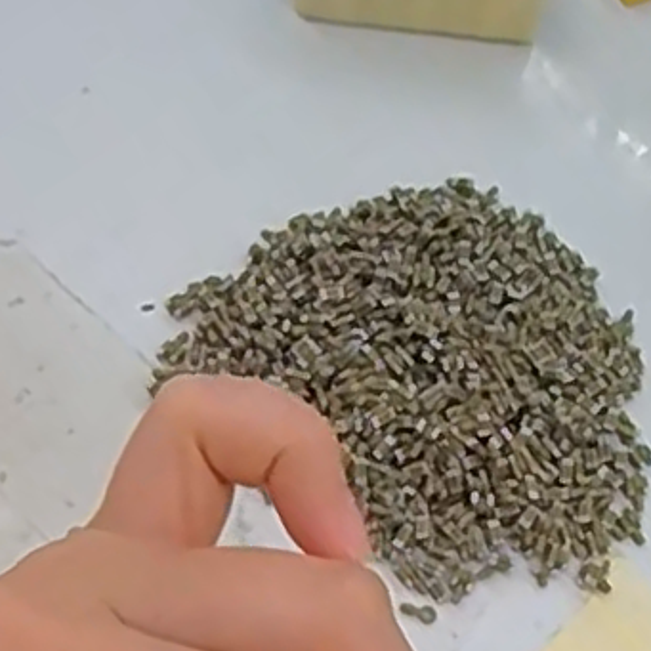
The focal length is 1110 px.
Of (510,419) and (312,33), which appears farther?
(312,33)

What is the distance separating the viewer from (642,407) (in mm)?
264

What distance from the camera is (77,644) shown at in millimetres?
132

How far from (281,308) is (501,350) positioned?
0.173ft

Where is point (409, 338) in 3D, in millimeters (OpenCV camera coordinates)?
(20, 4, 263)

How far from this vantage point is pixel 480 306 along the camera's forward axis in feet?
0.887

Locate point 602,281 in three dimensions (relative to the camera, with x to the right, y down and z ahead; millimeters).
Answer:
(69, -10, 279)

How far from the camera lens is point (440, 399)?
0.254 m

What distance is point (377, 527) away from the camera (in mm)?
243

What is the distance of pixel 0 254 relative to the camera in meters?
0.280

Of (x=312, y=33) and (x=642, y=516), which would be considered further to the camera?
(x=312, y=33)

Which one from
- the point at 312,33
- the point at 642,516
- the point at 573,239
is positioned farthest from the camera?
the point at 312,33

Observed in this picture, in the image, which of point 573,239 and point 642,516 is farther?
point 573,239

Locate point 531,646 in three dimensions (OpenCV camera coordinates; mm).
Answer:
(46, 71, 237)

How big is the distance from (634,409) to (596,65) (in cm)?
10.4

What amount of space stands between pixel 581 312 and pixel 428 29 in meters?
0.090

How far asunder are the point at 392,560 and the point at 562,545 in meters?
0.039

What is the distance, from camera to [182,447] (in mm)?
160

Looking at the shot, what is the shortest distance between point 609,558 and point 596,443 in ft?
0.088

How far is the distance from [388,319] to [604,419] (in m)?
0.056

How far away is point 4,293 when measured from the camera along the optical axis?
0.273 metres

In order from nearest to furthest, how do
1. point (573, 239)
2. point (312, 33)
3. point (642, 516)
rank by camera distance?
point (642, 516) < point (573, 239) < point (312, 33)

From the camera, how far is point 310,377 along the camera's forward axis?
0.836 feet
